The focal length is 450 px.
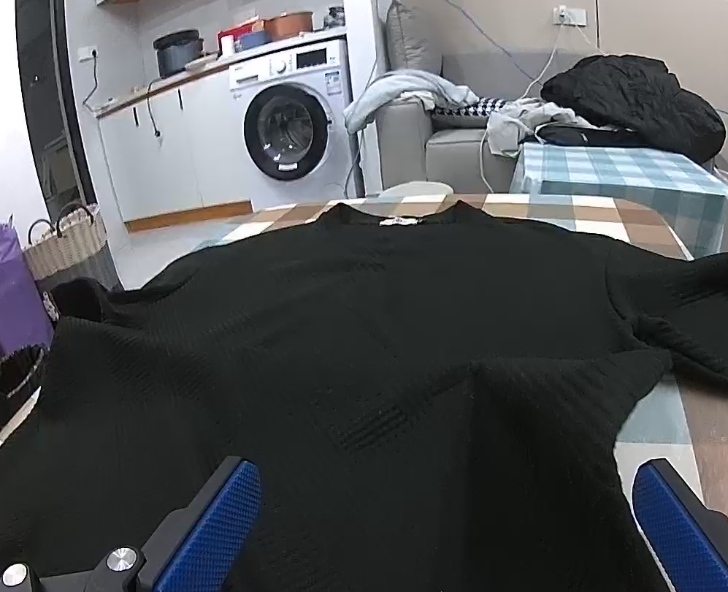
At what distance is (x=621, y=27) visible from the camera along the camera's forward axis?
1840 mm

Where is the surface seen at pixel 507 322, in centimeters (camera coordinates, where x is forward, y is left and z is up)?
(36.3, -12.1, -2.2)

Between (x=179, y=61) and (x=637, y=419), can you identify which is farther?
(x=179, y=61)

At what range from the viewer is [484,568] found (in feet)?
0.591

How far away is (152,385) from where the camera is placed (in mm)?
308

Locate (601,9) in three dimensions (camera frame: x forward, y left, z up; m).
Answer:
(1.834, -1.197, 1.636)

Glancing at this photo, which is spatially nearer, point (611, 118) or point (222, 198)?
point (611, 118)

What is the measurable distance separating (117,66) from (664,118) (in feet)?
11.330

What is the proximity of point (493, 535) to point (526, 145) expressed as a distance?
156.6 cm

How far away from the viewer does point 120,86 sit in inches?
106.53

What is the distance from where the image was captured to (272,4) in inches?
93.54

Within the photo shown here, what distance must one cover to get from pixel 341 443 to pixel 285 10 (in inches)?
112.89

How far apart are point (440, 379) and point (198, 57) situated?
9.233ft

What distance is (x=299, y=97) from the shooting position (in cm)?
202.2

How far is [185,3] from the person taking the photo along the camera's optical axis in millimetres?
2534

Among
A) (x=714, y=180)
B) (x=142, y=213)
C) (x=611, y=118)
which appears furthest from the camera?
(x=142, y=213)

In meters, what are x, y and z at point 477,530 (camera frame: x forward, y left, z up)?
(0.200, -0.054, -0.119)

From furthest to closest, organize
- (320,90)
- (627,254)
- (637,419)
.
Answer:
1. (320,90)
2. (627,254)
3. (637,419)

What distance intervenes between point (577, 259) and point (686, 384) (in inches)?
7.69

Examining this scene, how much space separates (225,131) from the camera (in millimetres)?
2308

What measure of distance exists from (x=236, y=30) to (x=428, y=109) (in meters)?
1.336

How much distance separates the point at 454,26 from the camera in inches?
84.63
